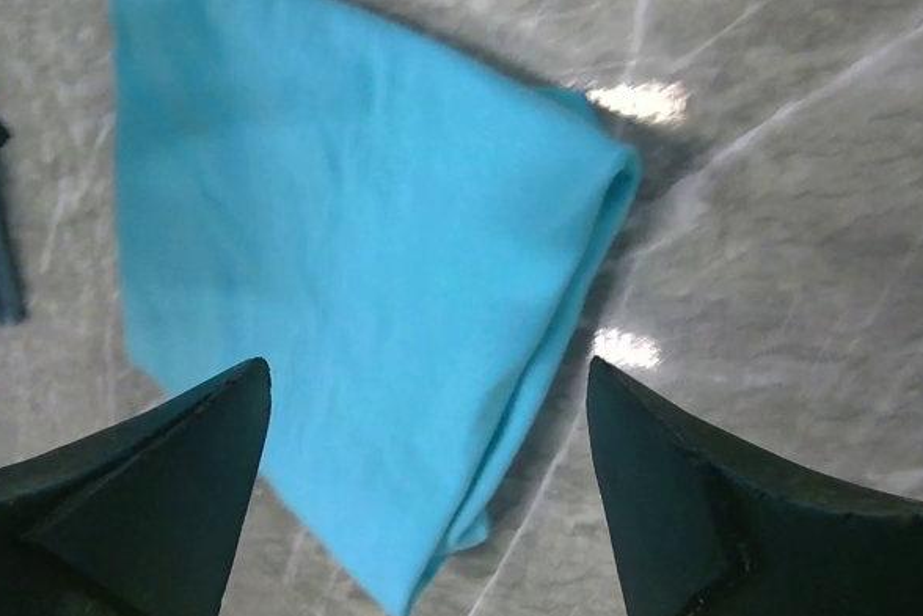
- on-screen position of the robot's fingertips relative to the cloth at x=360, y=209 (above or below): below
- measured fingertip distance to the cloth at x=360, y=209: 4.0 inches
